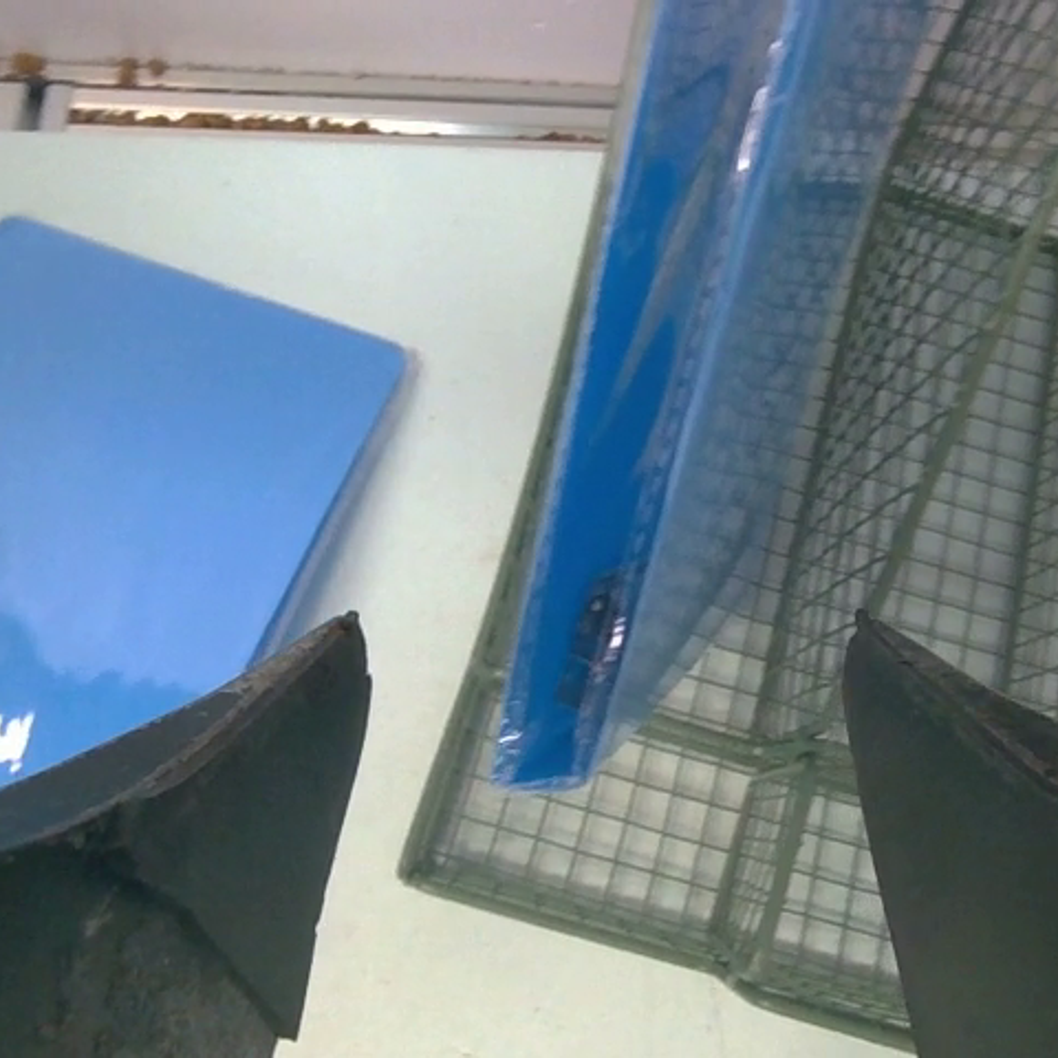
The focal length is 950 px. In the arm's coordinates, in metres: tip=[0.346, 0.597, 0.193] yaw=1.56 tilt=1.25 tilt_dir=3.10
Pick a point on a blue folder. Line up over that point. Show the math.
Blue folder: at (18, 560)
Going straight down, the gripper lands at: (589, 671)
Offset right in the picture: about -0.174 m
Offset up in the picture: about 0.059 m
Picture right, in the arm's axes = (cos(yaw), sin(yaw)) = (cos(1.56), sin(1.56)) = (0.011, 1.000)
Picture up, in the arm's axes = (-sin(yaw), cos(yaw)) = (-1.000, 0.011)
Move = offset right * picture right + offset up * picture up = -0.174 * (0.011, 1.000) + 0.059 * (-1.000, 0.011) = (-0.061, -0.173) m
New position = tip + move = (0.346, 0.597) + (-0.061, -0.173) = (0.285, 0.424) m
Distance to move = sqrt((-0.061)^2 + (-0.173)^2) = 0.183 m
Lined up before moving (within 0.02 m)? 0.183 >= 0.02, so no
